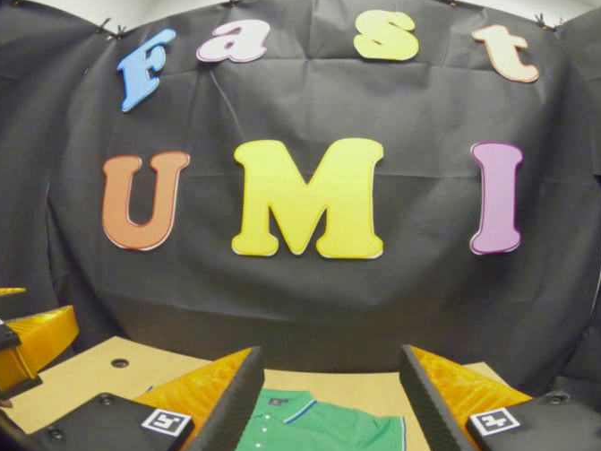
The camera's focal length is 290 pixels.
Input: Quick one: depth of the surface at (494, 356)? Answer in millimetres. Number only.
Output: 590
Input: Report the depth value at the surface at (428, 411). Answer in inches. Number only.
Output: 3.1
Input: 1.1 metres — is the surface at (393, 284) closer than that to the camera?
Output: yes
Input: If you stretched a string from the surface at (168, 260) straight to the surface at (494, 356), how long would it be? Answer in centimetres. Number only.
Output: 93.0
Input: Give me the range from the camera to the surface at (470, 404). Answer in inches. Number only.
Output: 2.7
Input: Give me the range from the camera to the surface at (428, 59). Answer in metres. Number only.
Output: 0.657
